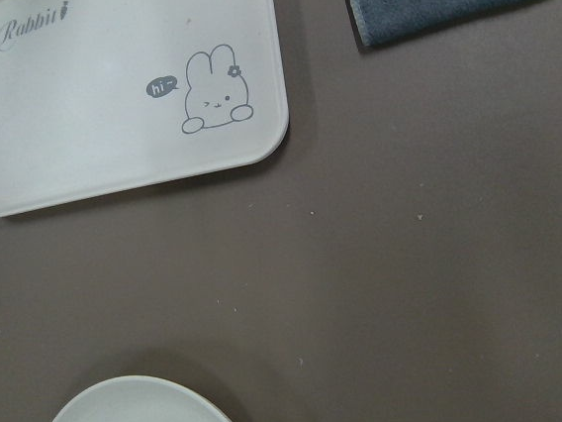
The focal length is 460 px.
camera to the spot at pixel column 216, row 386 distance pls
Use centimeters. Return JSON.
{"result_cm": 33.0}
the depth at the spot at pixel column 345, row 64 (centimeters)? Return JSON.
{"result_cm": 31.7}
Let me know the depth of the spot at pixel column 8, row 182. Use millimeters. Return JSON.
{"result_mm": 409}
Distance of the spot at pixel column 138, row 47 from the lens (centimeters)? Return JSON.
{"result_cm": 37.5}
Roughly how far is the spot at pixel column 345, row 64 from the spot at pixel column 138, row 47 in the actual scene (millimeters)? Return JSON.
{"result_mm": 176}
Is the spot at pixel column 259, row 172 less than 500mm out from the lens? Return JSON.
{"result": true}
